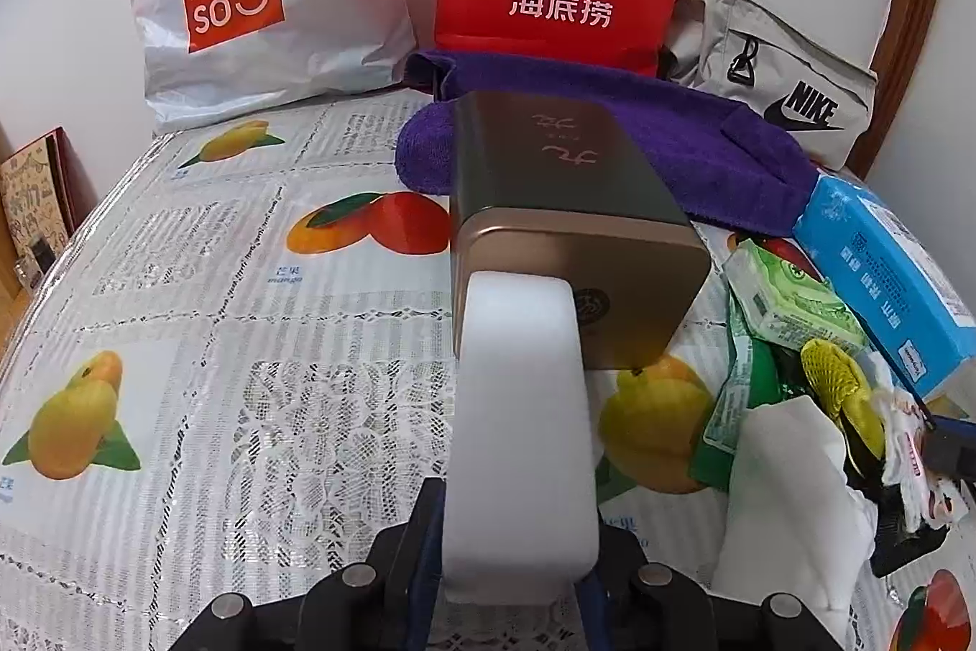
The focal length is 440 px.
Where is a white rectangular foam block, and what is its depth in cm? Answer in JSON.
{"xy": [521, 524], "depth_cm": 7.8}
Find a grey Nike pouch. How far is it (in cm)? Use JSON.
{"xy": [737, 49], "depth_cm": 33.2}
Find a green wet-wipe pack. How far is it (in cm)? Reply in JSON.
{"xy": [753, 384], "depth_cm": 16.1}
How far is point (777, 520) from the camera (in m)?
0.104
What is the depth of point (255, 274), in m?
0.175
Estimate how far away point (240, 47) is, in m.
0.217
